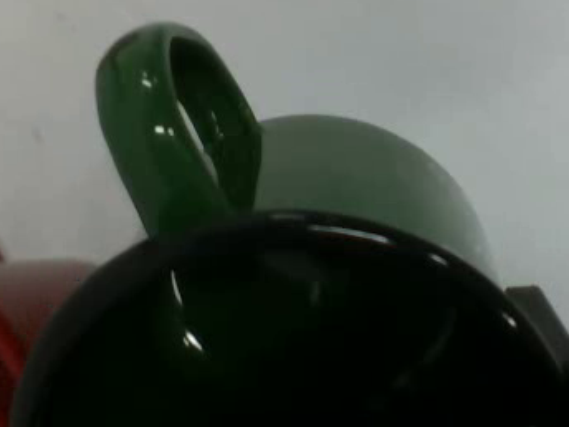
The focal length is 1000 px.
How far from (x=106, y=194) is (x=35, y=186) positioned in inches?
0.90

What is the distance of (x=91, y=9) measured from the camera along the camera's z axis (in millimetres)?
300

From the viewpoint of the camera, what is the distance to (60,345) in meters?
0.149

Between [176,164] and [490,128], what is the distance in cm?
14.0

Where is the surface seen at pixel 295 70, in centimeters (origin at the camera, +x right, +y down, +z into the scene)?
(0.3, -4.1, 28.4)

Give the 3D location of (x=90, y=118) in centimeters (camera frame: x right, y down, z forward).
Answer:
(-5.7, -2.8, 30.0)

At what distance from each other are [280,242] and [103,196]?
0.167 metres

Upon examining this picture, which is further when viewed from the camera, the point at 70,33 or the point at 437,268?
the point at 70,33

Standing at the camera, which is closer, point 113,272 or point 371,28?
point 113,272

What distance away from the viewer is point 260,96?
287mm

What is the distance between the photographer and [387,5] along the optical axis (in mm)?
277

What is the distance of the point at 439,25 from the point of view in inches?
10.76

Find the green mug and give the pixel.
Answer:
(311,328)

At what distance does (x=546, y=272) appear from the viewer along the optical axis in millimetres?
266

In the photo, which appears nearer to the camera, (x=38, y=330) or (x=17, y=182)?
(x=38, y=330)

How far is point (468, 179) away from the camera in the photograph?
271mm

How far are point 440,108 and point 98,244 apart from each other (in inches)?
4.26

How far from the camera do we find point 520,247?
26.7 centimetres
